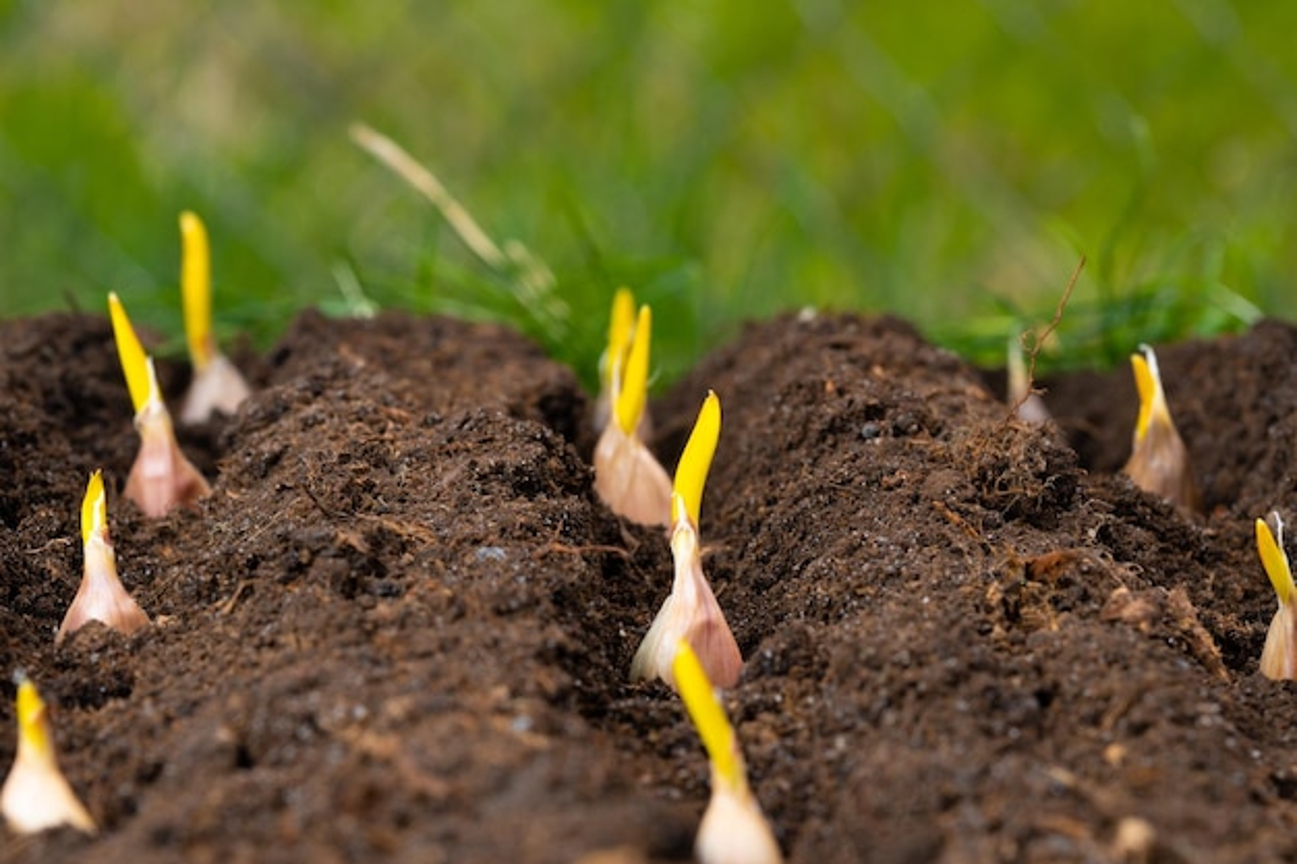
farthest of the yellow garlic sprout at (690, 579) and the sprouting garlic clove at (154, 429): sprouting garlic clove
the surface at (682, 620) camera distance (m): 0.567
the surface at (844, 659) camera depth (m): 0.543
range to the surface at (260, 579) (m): 0.569
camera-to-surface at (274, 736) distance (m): 0.510
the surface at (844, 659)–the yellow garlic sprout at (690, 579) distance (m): 0.044
